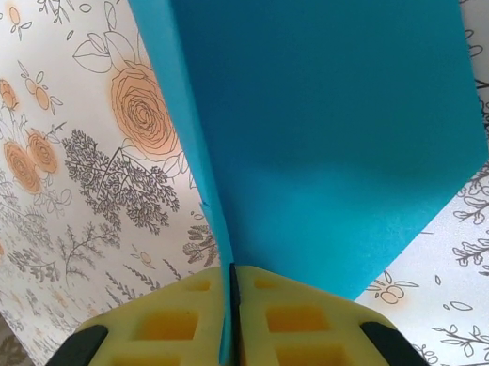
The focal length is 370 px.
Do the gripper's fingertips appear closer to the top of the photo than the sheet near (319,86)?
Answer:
no
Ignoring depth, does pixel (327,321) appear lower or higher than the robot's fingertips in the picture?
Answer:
lower
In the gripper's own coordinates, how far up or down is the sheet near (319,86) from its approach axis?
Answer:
up 45 mm
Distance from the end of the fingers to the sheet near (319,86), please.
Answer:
about 54 mm
